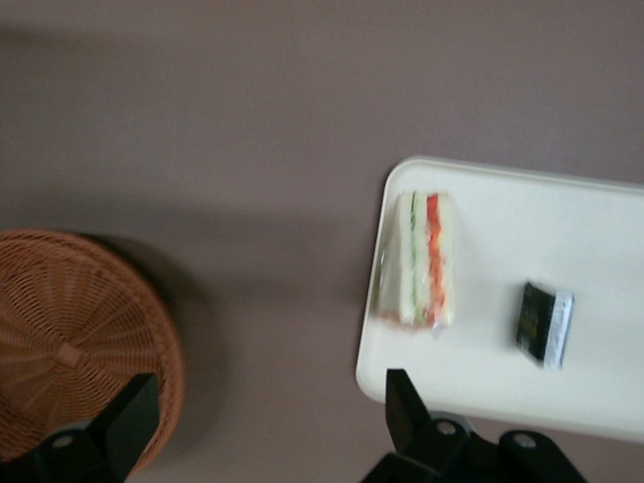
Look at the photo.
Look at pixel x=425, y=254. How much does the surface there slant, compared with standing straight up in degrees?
64
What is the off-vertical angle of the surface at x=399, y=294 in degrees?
16
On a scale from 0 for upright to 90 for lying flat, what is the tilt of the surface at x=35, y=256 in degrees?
38
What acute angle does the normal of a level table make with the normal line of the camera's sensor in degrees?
8
